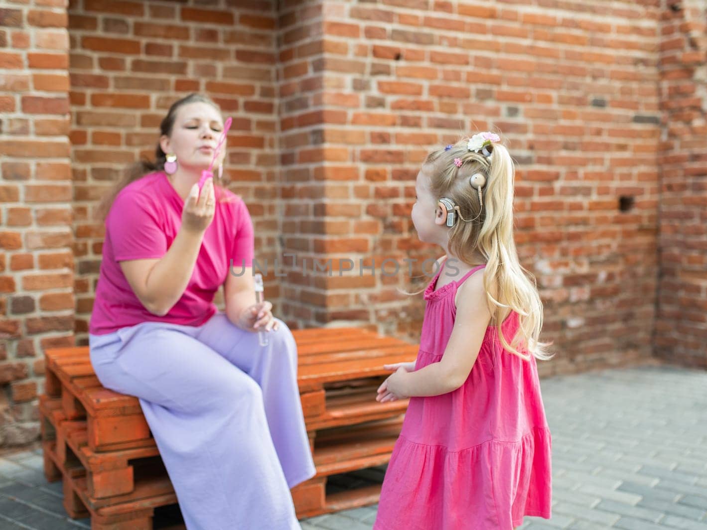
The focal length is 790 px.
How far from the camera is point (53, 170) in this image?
3.39m

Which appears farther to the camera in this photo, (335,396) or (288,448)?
(335,396)

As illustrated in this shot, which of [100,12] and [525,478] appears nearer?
[525,478]

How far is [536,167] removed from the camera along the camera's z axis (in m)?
4.77

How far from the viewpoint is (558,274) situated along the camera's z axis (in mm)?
4940

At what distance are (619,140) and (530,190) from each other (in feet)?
2.78

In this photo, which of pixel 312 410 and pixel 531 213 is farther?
pixel 531 213

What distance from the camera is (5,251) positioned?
3.32m

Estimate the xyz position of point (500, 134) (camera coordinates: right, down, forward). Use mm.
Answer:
(833, -739, 4461)

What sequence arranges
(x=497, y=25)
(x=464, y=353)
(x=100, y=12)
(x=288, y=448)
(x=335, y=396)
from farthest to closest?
1. (x=497, y=25)
2. (x=100, y=12)
3. (x=335, y=396)
4. (x=288, y=448)
5. (x=464, y=353)

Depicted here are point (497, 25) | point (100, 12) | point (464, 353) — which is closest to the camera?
point (464, 353)

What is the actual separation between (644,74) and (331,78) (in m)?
2.38

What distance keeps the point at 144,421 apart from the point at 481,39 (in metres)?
3.02

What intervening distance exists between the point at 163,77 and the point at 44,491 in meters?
2.09

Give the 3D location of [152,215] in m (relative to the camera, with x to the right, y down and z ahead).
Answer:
(-0.66, -0.16, 2.57)

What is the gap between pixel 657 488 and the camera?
302 cm

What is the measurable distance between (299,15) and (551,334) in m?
2.45

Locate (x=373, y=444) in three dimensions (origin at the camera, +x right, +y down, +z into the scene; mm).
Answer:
(77, 677, 2980)

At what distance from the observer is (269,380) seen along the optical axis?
8.52ft

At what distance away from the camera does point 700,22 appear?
5121 millimetres

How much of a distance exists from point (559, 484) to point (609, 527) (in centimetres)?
41

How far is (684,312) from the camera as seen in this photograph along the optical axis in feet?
17.4

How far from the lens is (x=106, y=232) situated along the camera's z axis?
265 cm
